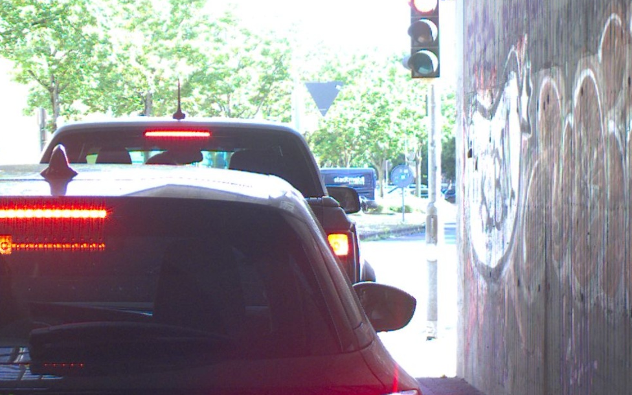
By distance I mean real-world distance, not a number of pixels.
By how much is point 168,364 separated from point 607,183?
6582 millimetres

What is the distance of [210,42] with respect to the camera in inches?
3100

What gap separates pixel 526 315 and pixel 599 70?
2821 millimetres

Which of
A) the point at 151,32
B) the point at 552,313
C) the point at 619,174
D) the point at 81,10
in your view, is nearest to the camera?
the point at 619,174

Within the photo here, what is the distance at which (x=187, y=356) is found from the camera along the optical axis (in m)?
4.37

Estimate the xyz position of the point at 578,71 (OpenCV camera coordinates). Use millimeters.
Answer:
(1343, -641, 11395)

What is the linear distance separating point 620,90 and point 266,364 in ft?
19.9

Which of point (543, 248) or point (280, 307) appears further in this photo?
point (543, 248)

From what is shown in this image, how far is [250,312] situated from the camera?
4603 mm

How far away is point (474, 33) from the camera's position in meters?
15.8

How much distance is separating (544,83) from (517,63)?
108 centimetres

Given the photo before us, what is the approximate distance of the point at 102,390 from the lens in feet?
14.4

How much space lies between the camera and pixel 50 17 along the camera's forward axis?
5995cm

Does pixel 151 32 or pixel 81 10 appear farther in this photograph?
pixel 151 32

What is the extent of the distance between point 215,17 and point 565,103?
66.6m

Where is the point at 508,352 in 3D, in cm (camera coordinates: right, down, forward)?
(123, 98, 1420)

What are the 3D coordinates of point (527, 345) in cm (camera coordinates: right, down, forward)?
(127, 88, 1338)

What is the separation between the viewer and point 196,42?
251 feet

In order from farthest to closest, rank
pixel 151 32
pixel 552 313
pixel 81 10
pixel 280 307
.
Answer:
pixel 151 32, pixel 81 10, pixel 552 313, pixel 280 307

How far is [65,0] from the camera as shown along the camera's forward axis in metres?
60.6

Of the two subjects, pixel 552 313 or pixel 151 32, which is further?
pixel 151 32

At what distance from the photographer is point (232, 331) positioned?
4537 millimetres

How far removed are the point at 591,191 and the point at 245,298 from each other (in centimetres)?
661
